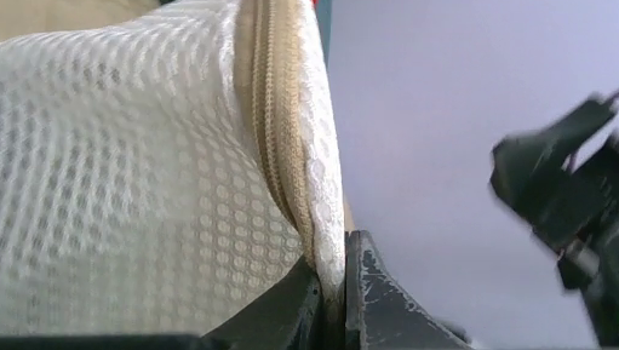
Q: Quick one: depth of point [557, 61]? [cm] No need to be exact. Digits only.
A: 72
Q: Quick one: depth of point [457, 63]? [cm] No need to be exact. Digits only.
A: 77
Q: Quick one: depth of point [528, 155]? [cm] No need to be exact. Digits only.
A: 30
